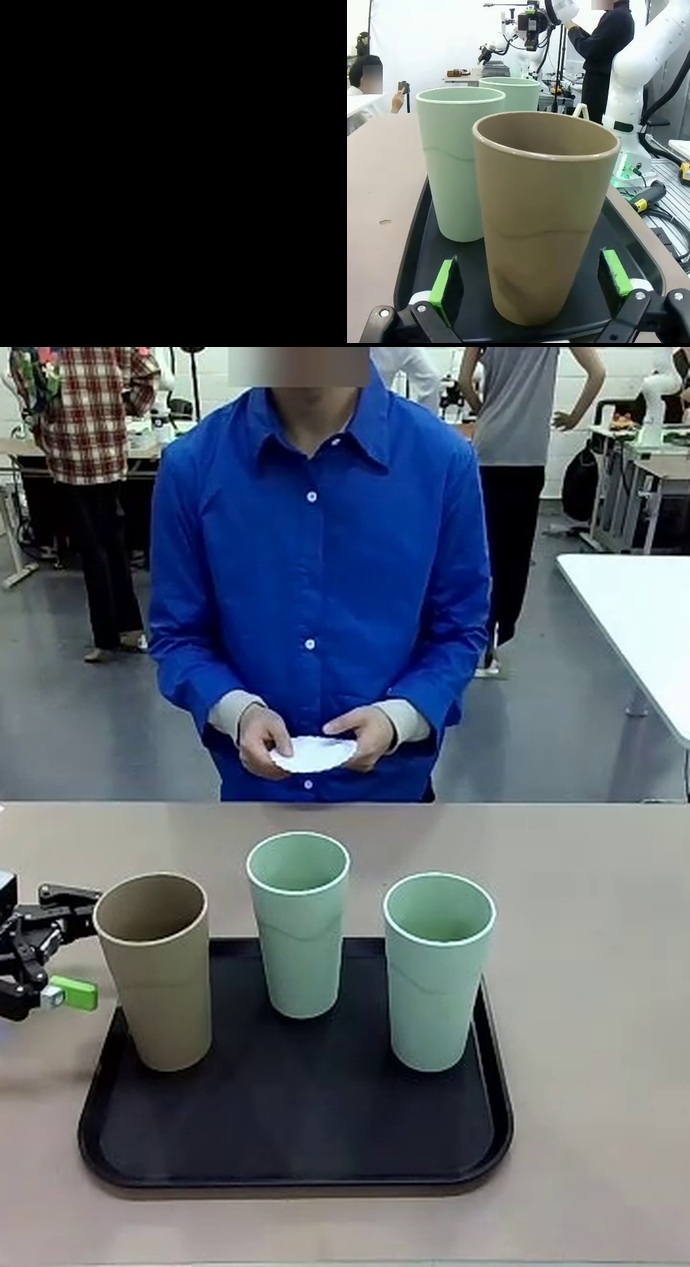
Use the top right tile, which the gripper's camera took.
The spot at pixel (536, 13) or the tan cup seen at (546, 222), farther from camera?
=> The spot at pixel (536, 13)
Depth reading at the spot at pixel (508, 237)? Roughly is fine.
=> 14 cm
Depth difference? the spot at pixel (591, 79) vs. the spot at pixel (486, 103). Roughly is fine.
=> 125 cm
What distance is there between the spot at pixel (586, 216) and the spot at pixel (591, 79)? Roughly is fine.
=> 151 cm
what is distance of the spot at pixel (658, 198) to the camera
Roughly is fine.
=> 61 cm
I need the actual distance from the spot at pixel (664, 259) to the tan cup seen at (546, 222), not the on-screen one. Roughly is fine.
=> 22 cm
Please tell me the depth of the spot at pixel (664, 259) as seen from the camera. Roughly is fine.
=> 26 cm
